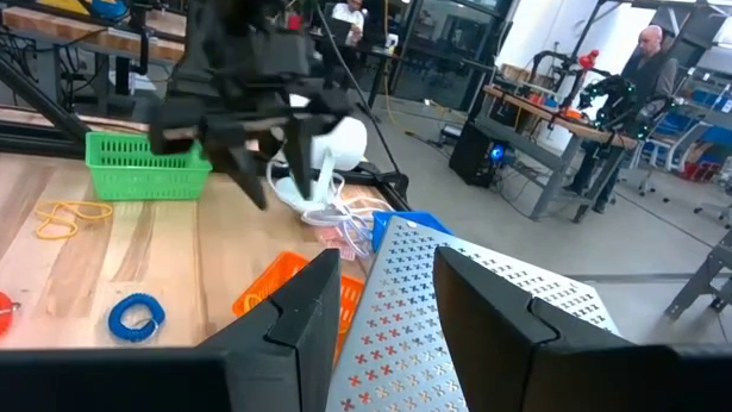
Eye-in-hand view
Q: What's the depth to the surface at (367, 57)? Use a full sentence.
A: As far as I can tell, the surface at (367, 57) is 4.43 m from the camera.
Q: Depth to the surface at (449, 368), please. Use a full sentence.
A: The camera is separated from the surface at (449, 368) by 0.25 m.
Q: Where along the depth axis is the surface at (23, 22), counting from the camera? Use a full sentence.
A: Looking through the camera, the surface at (23, 22) is about 1.22 m away.
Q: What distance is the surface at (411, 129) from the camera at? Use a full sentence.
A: Along the camera's viewing axis, the surface at (411, 129) is 4.97 m out.
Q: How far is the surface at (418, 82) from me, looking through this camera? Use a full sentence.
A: The surface at (418, 82) lies at roughly 4.84 m from the camera.
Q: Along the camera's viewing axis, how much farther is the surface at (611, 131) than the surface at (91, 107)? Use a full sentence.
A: How much farther the surface at (611, 131) is than the surface at (91, 107) from the camera: 0.63 m.
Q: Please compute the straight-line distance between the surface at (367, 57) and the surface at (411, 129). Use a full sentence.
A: Going straight from the surface at (367, 57) to the surface at (411, 129) covers 1.06 m.
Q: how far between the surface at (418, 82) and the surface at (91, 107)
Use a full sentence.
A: Between the surface at (418, 82) and the surface at (91, 107), the distance is 3.51 m.
